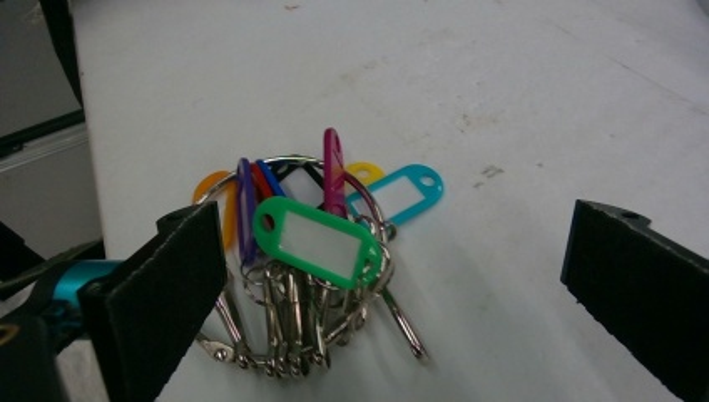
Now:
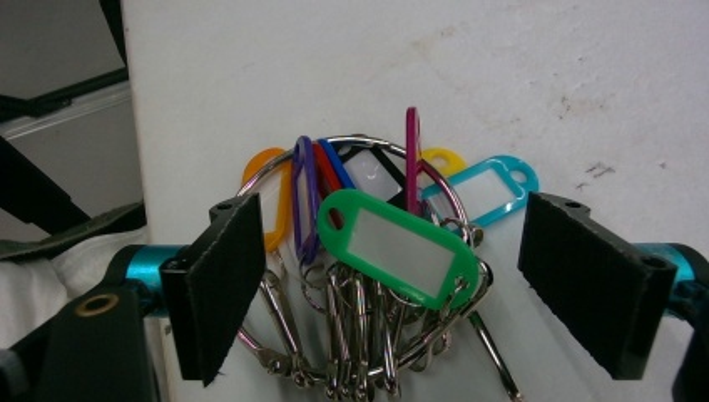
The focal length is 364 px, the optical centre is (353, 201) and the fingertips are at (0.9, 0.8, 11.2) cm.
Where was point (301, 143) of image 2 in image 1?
[241, 164]
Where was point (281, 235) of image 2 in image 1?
[227, 244]
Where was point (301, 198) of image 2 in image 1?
[243, 211]
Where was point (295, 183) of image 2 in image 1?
[238, 200]
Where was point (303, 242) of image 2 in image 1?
[245, 247]
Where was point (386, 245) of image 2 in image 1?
[309, 240]
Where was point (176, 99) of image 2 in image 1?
[130, 134]
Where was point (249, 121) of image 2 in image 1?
[198, 149]
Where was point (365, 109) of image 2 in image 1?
[301, 134]
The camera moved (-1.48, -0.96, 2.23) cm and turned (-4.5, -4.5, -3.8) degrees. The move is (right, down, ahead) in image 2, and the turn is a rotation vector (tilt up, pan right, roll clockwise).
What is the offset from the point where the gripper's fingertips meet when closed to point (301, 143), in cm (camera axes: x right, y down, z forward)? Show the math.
In image 1: (241, 164)
Lens distortion: small
Corrected for the turn = (241, 164) rotated by (4.5, 4.5, 3.8) degrees = (274, 130)
Parallax in x = 274 - 301 = -27 px
Pixels from centre = 274 - 353 = -79 px
Depth = (focal length * move right - pixels from centre * move ahead) / parallax = (364 * (-1.48) - (-79) * 2.23) / (-27) = (-538.72 - (-176.17)) / (-27) = -362.55 / (-27) = 13.4 cm
Right of the camera = (x - centre x) * depth / focal length = (301 - 353) * 13.4 / 364 = -1.9 cm
Down from the camera = (y - centre y) * depth / focal length = (143 - 201) * 13.4 / 364 = -2.1 cm
From the fingertips = (right, down, depth) - fingertips = (-1.9, -2.1, 13.4) - (0.9, 0.8, 11.2) = (-2.8, -2.9, 2.2) cm
Between the fingers? no
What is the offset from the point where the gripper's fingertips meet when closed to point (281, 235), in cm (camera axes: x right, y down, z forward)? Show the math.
In image 1: (227, 244)
Lens distortion: small
Corrected for the turn = (227, 244) rotated by (4.5, 4.5, 3.8) degrees = (257, 207)
Parallax in y = 207 - 235 = -28 px
Pixels from centre = 207 - 201 = 6 px
Depth = (focal length * move down - pixels from centre * move ahead) / parallax = (364 * (-0.96) - 6 * 2.23) / (-28) = (-349.44 - 13.38) / (-28) = -362.82 / (-28) = 13.0 cm
Right of the camera = (x - centre x) * depth / focal length = (281 - 353) * 13.0 / 364 = -2.6 cm
Down from the camera = (y - centre y) * depth / focal length = (235 - 201) * 13.0 / 364 = 1.2 cm
From the fingertips = (right, down, depth) - fingertips = (-2.6, 1.2, 13.0) - (0.9, 0.8, 11.2) = (-3.5, 0.4, 1.8) cm
Between the fingers? maybe
